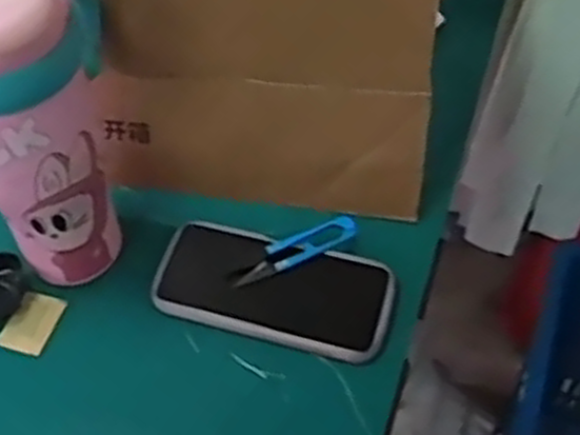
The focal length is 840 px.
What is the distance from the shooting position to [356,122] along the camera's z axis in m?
0.640

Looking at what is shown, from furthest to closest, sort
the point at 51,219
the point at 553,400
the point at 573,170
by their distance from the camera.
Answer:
the point at 553,400, the point at 573,170, the point at 51,219

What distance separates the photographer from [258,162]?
67.3cm

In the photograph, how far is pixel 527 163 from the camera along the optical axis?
3.461 feet

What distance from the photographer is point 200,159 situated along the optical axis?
680 mm

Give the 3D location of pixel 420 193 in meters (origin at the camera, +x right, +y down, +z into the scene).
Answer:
(0.101, -0.019, 0.662)

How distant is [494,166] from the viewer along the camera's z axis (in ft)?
3.462

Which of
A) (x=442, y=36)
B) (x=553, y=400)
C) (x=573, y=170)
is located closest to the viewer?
(x=442, y=36)

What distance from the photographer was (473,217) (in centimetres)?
106.3

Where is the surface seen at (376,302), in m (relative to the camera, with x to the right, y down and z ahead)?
(0.062, 0.062, 0.621)

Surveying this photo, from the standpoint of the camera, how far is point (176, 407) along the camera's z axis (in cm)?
58.2

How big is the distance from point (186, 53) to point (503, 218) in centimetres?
56.1

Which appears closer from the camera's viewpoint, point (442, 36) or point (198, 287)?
point (198, 287)

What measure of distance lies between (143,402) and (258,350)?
3.53 inches

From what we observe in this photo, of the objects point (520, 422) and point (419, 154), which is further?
point (520, 422)

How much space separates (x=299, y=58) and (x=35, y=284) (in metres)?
0.272

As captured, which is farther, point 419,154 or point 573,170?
point 573,170

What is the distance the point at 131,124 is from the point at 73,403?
227 mm

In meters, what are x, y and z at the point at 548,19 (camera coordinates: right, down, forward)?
(0.307, -0.237, 1.020)

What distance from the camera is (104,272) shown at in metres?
0.651

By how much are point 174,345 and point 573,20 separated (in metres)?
0.667

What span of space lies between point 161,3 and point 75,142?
6.00 inches

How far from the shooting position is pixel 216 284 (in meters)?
0.627
